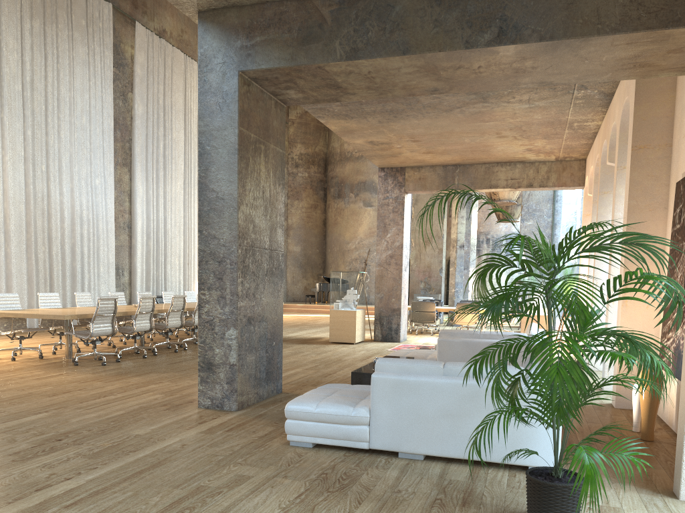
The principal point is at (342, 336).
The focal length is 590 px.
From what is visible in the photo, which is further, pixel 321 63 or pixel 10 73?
pixel 10 73

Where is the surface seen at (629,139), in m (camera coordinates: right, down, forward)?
(3.07, -2.10, 6.28)

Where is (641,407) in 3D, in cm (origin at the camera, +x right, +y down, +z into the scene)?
(256, 62, 504)

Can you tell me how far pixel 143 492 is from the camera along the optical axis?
355 centimetres

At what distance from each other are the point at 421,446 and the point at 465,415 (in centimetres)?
40

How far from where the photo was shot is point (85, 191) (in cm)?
1529

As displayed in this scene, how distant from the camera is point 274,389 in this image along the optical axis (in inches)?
263

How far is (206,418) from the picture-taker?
550 centimetres

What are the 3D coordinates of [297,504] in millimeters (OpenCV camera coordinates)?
(-262, 981, 3413)

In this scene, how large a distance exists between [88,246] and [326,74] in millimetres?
11859

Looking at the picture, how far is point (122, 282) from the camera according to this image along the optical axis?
17090mm

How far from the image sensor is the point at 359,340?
503 inches

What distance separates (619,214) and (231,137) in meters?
4.75

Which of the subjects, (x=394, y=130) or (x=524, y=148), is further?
(x=524, y=148)

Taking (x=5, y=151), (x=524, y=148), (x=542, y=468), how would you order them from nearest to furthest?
1. (x=542, y=468)
2. (x=524, y=148)
3. (x=5, y=151)

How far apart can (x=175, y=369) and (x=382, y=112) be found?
4.88 m

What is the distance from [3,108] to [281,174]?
9713 millimetres

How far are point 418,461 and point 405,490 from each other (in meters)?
0.63

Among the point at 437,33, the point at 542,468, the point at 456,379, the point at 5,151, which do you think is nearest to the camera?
the point at 542,468

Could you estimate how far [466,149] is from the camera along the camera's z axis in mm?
11022

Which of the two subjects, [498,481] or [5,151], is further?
[5,151]

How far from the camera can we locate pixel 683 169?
551cm

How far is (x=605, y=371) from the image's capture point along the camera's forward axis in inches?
291
